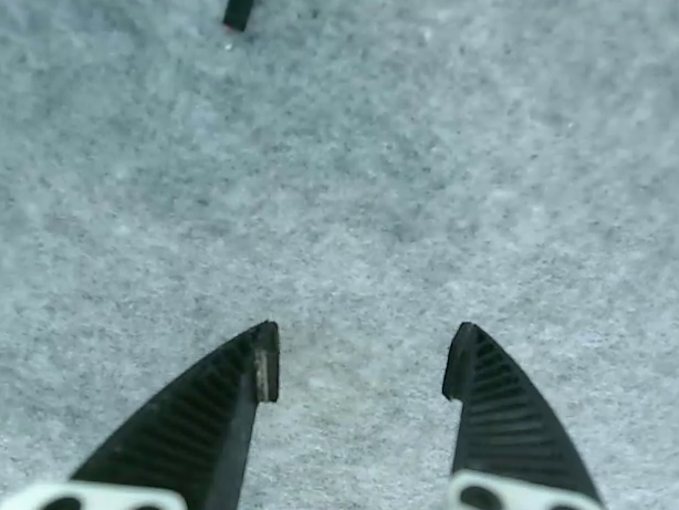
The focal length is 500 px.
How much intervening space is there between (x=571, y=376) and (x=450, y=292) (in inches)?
2.19

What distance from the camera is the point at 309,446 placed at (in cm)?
19.5

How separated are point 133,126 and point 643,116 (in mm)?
132

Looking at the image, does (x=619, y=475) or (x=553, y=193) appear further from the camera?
(x=619, y=475)

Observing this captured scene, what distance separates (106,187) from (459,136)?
99mm

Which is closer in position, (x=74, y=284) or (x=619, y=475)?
(x=74, y=284)

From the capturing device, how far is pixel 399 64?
124 millimetres

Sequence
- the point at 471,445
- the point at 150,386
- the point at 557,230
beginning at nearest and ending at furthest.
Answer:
the point at 471,445, the point at 557,230, the point at 150,386

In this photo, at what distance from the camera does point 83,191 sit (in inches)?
5.62

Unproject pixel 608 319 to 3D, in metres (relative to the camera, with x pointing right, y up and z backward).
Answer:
(0.085, -0.020, -0.161)

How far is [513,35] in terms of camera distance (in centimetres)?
12.0

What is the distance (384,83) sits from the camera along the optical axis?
0.126 m

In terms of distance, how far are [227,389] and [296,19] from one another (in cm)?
8.6

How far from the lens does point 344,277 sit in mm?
155

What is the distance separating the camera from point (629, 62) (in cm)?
12.3

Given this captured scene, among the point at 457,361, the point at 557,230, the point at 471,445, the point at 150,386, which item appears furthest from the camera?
the point at 150,386

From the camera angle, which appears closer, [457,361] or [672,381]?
[457,361]

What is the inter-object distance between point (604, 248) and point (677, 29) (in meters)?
0.059

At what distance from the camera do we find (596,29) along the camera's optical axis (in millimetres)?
119

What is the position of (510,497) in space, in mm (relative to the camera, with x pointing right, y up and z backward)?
(25, -35, -74)

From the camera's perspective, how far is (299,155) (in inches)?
5.35

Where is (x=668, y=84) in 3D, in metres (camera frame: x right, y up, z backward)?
(0.081, 0.042, -0.125)

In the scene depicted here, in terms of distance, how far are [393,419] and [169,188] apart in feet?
0.374
